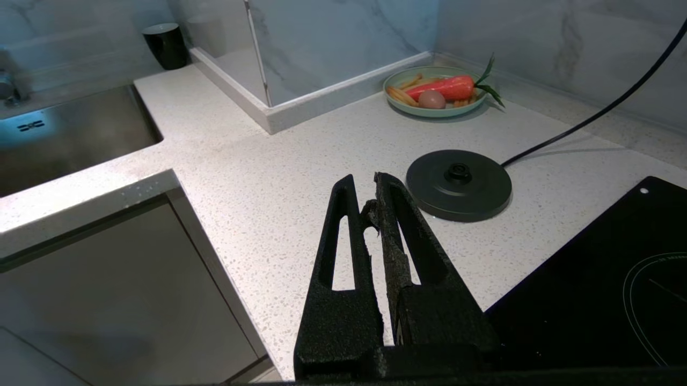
How much distance separates the camera from pixel (x=82, y=82)? No need to be exact.

about 0.90 m

From the camera's point of view, which is nearer: pixel (x=505, y=23) or pixel (x=645, y=178)?

pixel (x=645, y=178)

What is the true 3D distance from the counter at (x=257, y=161) to pixel (x=357, y=90)? No need to be exact.

about 0.26 m

